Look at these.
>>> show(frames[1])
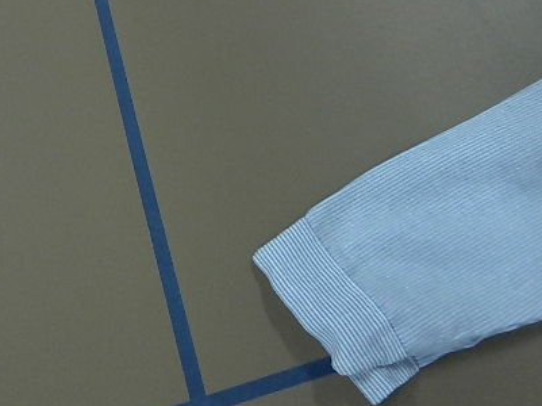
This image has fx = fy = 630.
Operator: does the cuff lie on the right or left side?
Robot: Right
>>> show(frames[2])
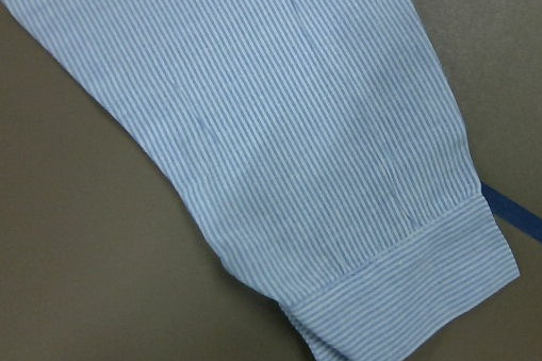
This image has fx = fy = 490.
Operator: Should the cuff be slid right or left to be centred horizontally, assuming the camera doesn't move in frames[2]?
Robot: Left
